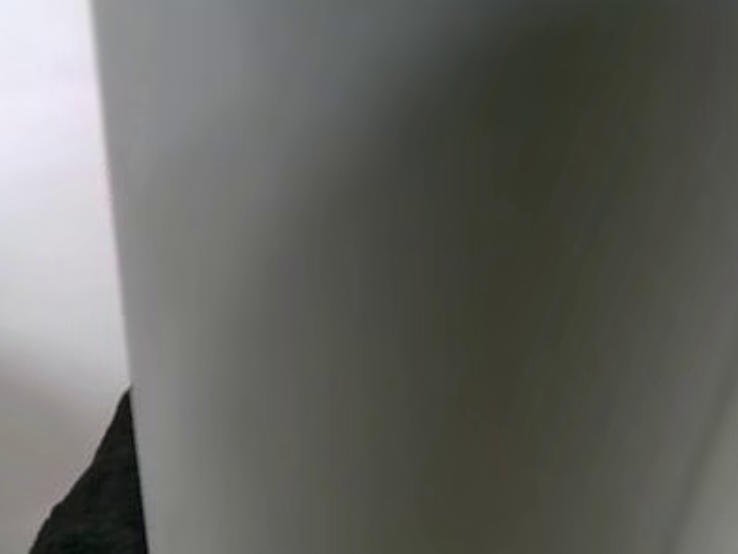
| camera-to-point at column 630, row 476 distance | 0.056 m |
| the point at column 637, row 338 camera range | 0.051 m |
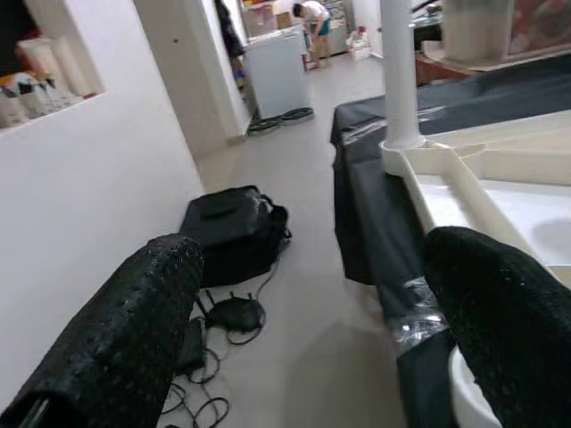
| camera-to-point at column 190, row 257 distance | 0.094 m |
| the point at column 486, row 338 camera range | 0.073 m |
